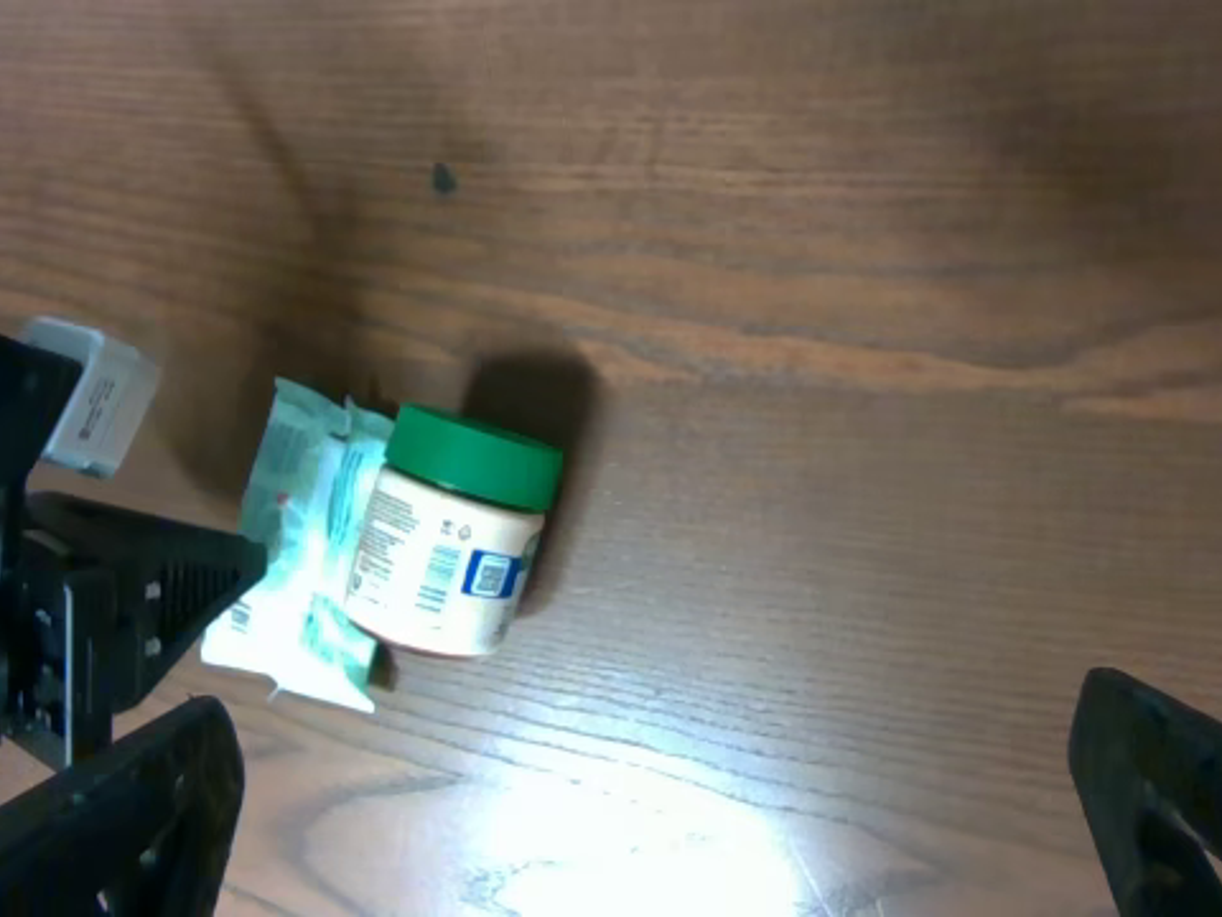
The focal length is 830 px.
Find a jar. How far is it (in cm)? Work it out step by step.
Pixel: (467, 485)
Edge pixels: (414, 647), (485, 424)
Apparent size = sqrt((485 - 414)^2 + (647 - 424)^2) = 234 px
Real size ≈ 8.4 cm
Depth = focal length * real size / apparent size = 830 * 8.4 / 234 = 29.8 cm
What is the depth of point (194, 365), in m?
0.394
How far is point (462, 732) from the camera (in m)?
0.355
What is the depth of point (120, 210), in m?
0.407
